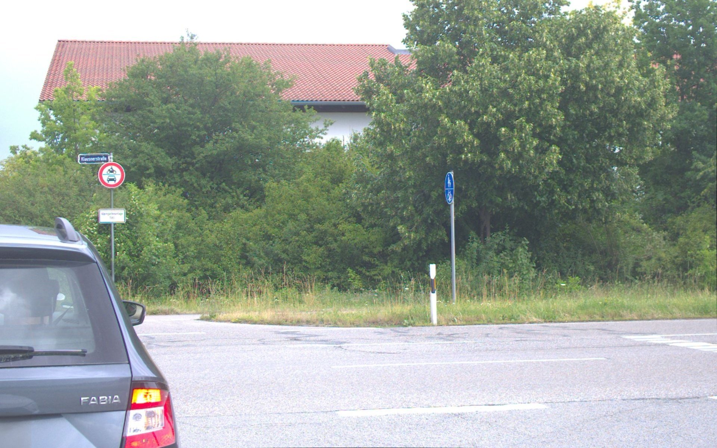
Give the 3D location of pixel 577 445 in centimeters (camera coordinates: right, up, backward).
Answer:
(146, -148, -842)

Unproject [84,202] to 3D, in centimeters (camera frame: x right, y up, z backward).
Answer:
(-723, 44, -3403)

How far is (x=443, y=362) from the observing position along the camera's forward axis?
47.1ft

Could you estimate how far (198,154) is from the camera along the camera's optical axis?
3617 centimetres

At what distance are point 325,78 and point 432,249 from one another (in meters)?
19.1

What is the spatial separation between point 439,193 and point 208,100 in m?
8.30

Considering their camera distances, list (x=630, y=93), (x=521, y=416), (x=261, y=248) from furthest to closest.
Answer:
(x=261, y=248)
(x=630, y=93)
(x=521, y=416)

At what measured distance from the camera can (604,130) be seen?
29.8 meters

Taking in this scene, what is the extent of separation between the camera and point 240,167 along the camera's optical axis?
118 feet

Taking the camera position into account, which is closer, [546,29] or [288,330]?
[288,330]

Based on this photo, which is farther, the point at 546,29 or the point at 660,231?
the point at 660,231

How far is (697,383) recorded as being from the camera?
456 inches

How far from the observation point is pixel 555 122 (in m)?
28.6

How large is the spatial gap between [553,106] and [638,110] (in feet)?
7.74

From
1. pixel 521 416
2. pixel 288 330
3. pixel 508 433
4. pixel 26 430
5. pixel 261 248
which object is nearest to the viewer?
pixel 26 430

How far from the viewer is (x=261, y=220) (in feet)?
111

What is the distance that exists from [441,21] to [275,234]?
723cm

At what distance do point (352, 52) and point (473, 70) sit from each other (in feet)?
87.5

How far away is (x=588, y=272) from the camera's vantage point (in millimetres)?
33964

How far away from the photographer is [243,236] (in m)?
32.8

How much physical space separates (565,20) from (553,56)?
286cm

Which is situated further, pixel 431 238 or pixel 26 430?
pixel 431 238

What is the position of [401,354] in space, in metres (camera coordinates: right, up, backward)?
(0.55, -1.63, -15.58)
